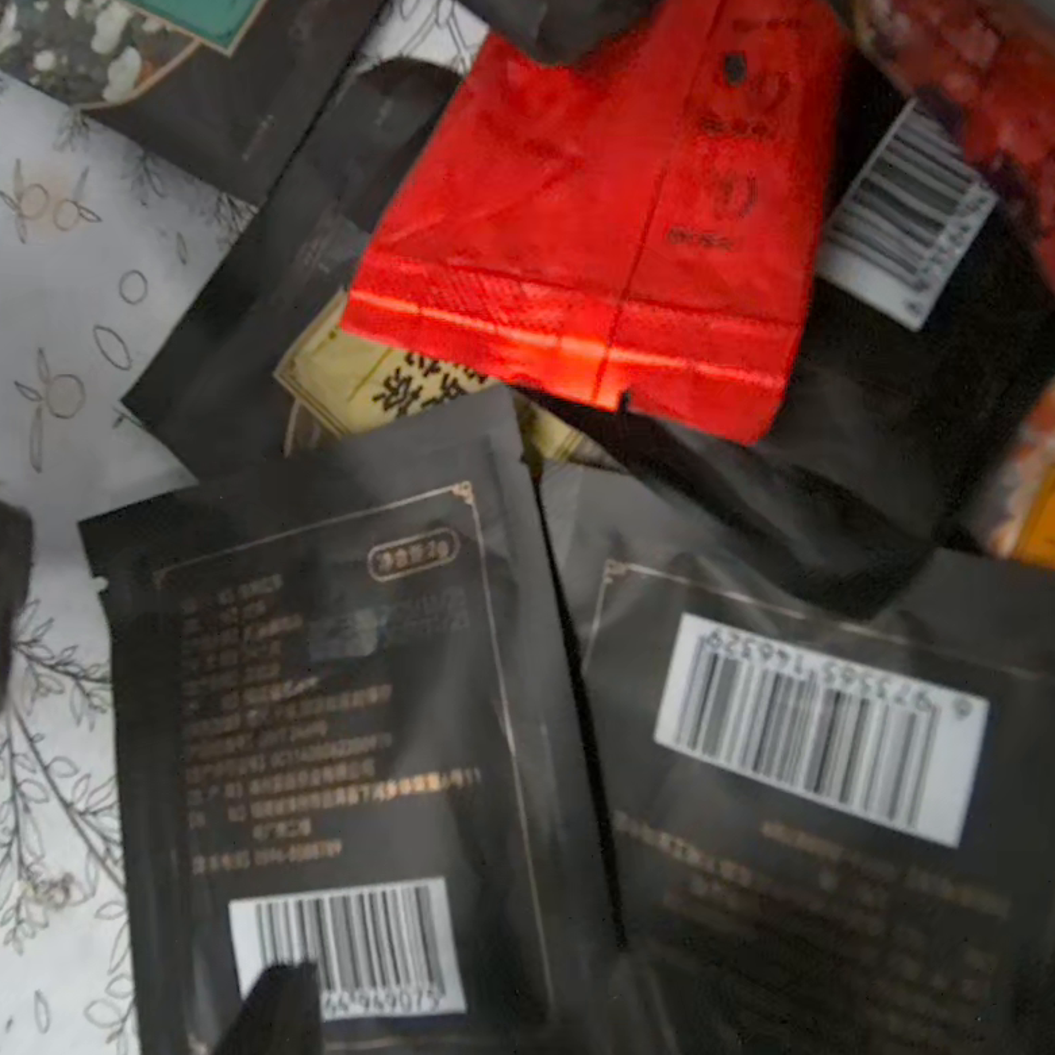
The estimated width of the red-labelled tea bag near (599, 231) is 5.0 centimetres.
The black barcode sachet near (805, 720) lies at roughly 11.0 centimetres from the camera.
